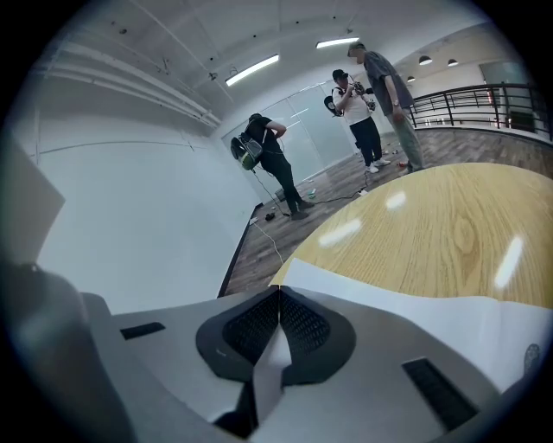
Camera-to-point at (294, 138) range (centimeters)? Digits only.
335
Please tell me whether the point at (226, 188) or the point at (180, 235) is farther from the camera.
point at (226, 188)
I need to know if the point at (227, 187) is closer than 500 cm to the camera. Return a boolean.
true
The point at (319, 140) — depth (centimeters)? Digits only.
336
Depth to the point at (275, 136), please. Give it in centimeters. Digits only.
146
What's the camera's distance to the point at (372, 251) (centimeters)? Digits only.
14
